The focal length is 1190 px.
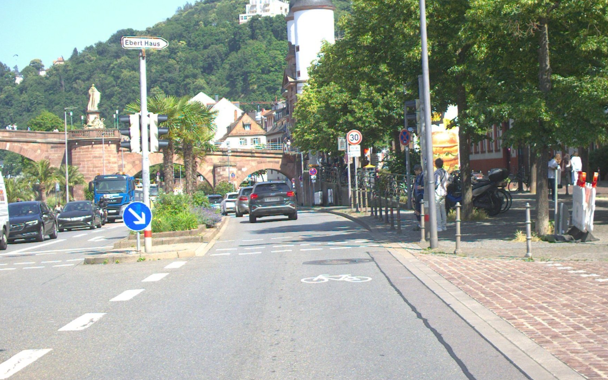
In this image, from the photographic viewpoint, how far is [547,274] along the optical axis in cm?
1659

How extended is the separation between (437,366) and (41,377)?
10.0 ft

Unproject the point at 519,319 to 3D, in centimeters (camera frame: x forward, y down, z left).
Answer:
(1186, 127, -214)

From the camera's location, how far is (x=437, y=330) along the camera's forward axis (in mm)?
11253

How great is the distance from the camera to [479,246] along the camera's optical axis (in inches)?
915

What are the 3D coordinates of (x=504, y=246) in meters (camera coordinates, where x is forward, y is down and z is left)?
(22.83, 1.08, -3.84)

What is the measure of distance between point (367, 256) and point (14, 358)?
475 inches

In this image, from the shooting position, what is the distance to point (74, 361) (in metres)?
9.89

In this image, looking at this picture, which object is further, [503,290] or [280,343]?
[503,290]

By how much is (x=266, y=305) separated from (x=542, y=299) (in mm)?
3177

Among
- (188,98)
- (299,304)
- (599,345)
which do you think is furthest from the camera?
(188,98)

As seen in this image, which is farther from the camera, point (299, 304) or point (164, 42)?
point (164, 42)

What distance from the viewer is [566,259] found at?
1941cm

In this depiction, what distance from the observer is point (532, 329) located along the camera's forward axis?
1093 cm

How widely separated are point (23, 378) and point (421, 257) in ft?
41.1

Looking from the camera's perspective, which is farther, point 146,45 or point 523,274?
point 146,45

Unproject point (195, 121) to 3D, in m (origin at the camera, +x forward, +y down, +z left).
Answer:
(35.74, -2.06, 3.26)

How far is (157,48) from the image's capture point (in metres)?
26.6

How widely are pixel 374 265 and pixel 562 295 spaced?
20.4 ft

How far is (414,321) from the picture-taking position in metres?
11.9

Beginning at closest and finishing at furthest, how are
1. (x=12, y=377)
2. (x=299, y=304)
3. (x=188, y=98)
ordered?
(x=12, y=377) → (x=299, y=304) → (x=188, y=98)

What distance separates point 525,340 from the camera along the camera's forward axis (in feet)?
34.1

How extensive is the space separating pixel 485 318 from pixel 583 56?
13.5 m
